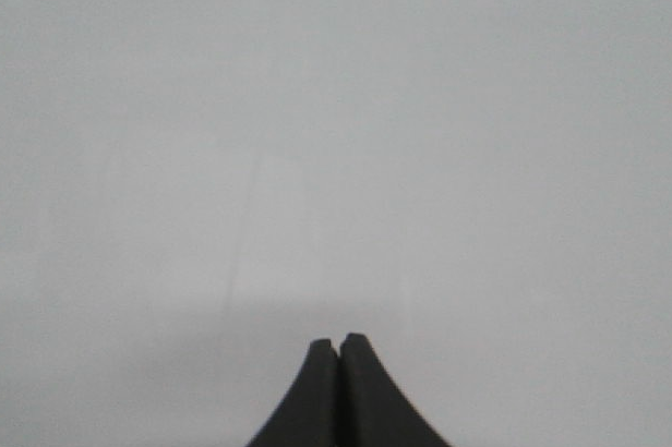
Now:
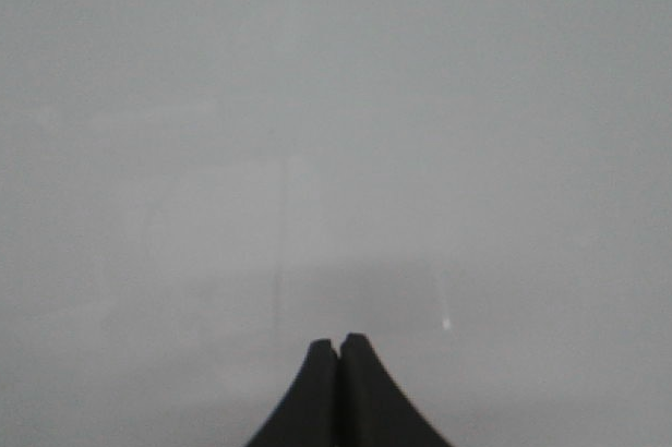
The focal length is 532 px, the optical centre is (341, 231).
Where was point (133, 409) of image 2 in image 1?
[45, 323]
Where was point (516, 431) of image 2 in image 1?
[477, 430]
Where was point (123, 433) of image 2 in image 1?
[26, 350]
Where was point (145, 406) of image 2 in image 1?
[60, 322]
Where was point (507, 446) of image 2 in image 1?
[464, 446]
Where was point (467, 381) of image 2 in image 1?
[433, 363]
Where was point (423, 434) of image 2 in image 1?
on the gripper
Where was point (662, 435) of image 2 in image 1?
out of view
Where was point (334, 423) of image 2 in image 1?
on the gripper
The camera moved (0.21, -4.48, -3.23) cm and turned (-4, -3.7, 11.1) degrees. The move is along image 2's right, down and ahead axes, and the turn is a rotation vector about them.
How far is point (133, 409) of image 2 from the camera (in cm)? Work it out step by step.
In image 1: (45, 323)
Lens distortion: small
Corrected for the turn = (45, 323) rotated by (4, 3.7, -11.1) degrees = (110, 332)
Parallax in y = 332 - 409 = -77 px
Pixels from centre = 332 - 231 = 101 px
Depth = (focal length * move down - pixels from centre * move ahead) / parallax = (532 * (-4.48) - 101 * (-3.23)) / (-77) = (-2383.36 - (-326.23)) / (-77) = -2057.13 / (-77) = 26.7 cm
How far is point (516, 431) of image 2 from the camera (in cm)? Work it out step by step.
In image 1: (477, 430)
Lens distortion: small
Corrected for the turn = (477, 430) rotated by (4, 3.7, -11.1) degrees = (543, 360)
Parallax in y = 360 - 431 = -71 px
Pixels from centre = 360 - 231 = 129 px
Depth = (focal length * move down - pixels from centre * move ahead) / parallax = (532 * (-4.48) - 129 * (-3.23)) / (-71) = (-2383.36 - (-416.67)) / (-71) = -1966.69 / (-71) = 27.7 cm
